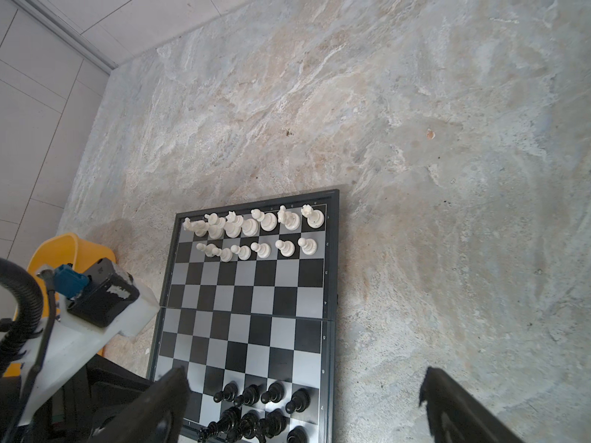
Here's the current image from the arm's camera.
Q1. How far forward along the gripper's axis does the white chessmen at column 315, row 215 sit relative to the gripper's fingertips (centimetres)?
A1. 17.8 cm

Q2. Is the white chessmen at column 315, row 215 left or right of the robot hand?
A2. right

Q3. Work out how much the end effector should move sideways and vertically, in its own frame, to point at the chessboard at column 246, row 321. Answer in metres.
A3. 0.060 m left; 0.110 m down

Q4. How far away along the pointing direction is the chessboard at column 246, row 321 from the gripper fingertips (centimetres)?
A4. 14.7 cm

